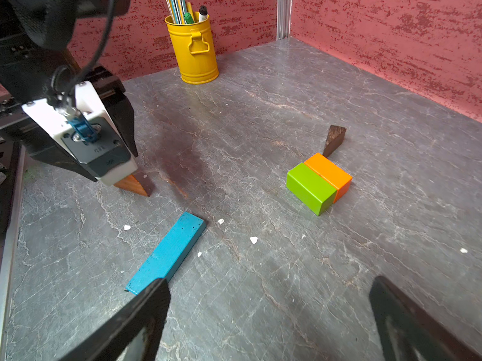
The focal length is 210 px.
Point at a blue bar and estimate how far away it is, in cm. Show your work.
Location: (168, 251)
Edge pixels: (156, 248), (179, 266)
Apparent span = √((179 - 156)² + (266 - 248)²) = 29 px
Physical span ≈ 3.2 cm
Distance from the camera = focal length × physical span / apparent span = 210 × 3.2 / 29 = 23.2 cm
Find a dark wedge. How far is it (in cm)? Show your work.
Location: (335, 139)
Edge pixels: (330, 154), (338, 126)
Apparent span = √((338 - 330)² + (154 - 126)²) = 29 px
Physical span ≈ 4.4 cm
Distance from the camera = focal length × physical span / apparent span = 210 × 4.4 / 29 = 31.9 cm
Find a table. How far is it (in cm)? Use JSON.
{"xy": [423, 216], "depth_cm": 26.8}
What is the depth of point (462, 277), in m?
0.221
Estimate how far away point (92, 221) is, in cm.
26.6
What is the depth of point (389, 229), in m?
0.257
